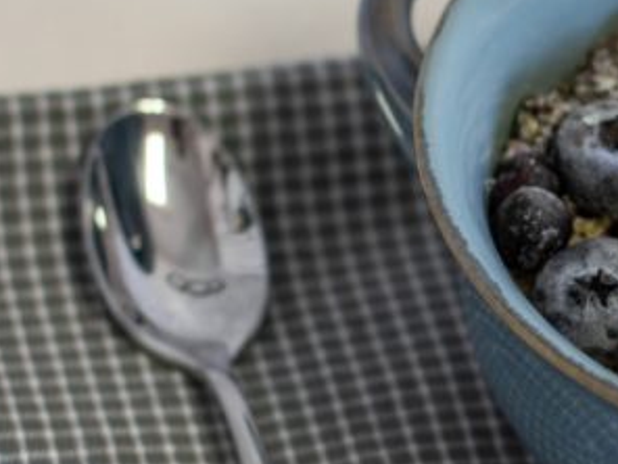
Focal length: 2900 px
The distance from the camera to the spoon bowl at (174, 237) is 519 mm.
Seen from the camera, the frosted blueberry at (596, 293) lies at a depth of 451 mm.
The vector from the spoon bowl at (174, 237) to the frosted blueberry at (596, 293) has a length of 104 mm.
